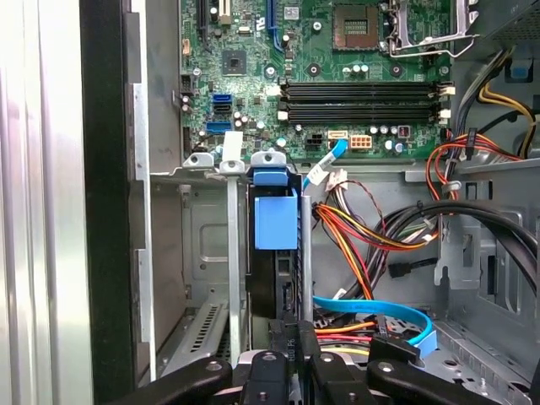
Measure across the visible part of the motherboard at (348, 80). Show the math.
Physical size ≈ 24.0 cm
Edge pixels: (180, 80), (447, 80)
Size in the image = 447 − 180 = 267 px
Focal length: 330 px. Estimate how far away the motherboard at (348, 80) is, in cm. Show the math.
Depth = focal length × physical size / size in the image = 330 × 24.0 / 267 = 29.7 cm
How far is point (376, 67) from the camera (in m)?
0.302
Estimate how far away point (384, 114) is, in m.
0.297
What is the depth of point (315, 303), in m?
0.222
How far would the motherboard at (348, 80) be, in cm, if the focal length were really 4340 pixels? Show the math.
Depth = focal length × physical size / size in the image = 4340 × 24.0 / 267 = 390.1 cm
